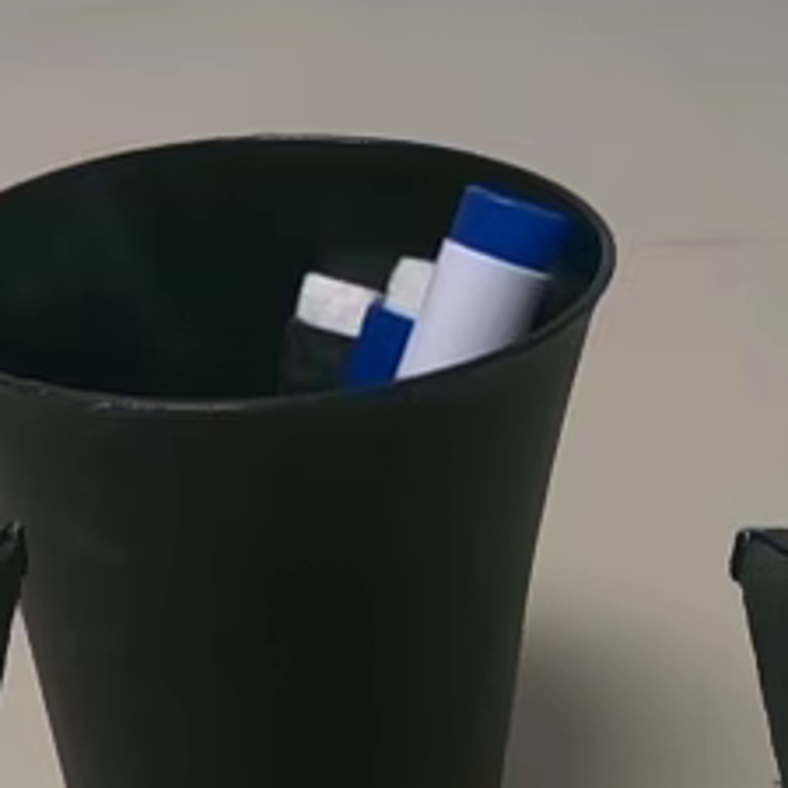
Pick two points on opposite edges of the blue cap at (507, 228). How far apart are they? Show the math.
Physical size ≈ 1.4 cm
Opposite edges: (456, 212), (559, 246)
Apparent size = sqrt((559 - 456)^2 + (246 - 212)^2) = 108 px
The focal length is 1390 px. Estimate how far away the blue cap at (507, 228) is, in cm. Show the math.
Distance from the camera = focal length * physical size / apparent size = 1390 * 1.4 / 108 = 18.0 cm
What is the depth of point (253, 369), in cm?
21.0
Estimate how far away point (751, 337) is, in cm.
40.0
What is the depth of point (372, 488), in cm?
14.6
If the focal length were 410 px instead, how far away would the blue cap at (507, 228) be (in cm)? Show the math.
Distance from the camera = focal length * physical size / apparent size = 410 * 1.4 / 108 = 5.3 cm
